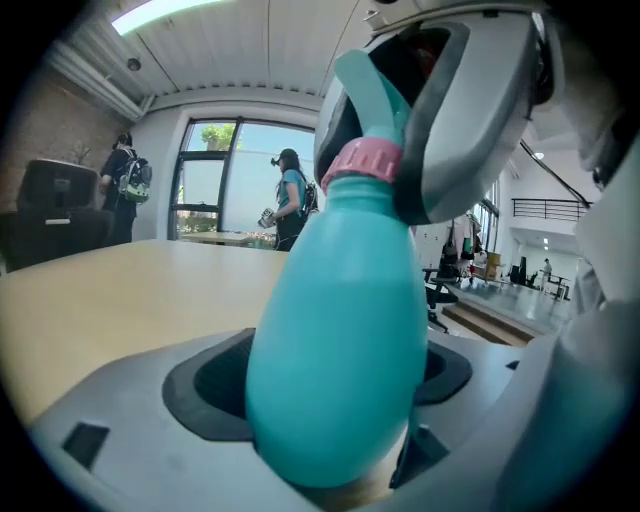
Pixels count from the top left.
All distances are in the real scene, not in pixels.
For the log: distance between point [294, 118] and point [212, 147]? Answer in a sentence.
Measured point to point, point [294, 118] and point [212, 147] are 1.27 metres apart.

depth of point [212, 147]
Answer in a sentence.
Point [212, 147] appears at a camera distance of 1.65 metres.

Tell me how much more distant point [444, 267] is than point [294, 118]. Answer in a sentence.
Behind point [294, 118], at a greater camera distance, sits point [444, 267], by 0.80 metres.

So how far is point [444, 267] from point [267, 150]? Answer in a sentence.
Going straight from point [444, 267] to point [267, 150] covers 3.72 metres.

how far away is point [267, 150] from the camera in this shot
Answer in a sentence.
Relative to the camera, point [267, 150] sits at a depth of 1.88 metres.

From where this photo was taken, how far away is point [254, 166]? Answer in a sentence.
The distance between the lens and point [254, 166] is 1.89 metres.

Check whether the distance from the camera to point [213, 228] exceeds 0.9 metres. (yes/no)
Yes.

